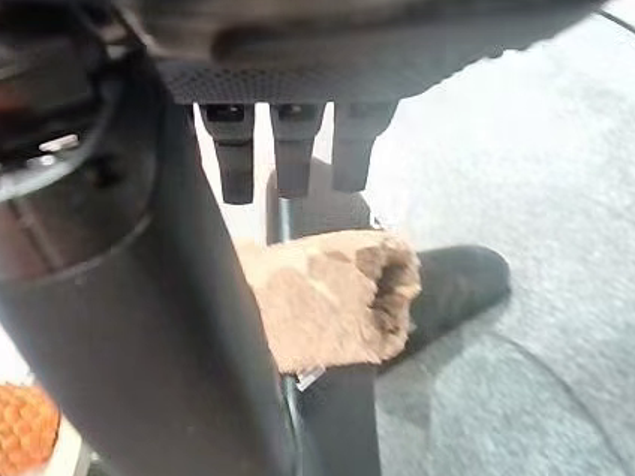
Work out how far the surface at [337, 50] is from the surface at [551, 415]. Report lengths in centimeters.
53.7 cm
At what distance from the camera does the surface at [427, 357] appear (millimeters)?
606 mm
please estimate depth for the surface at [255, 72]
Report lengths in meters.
0.067 m
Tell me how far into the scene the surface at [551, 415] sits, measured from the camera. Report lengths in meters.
0.500 m
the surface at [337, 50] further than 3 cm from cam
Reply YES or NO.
YES
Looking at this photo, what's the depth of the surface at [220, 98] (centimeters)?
7.6 cm
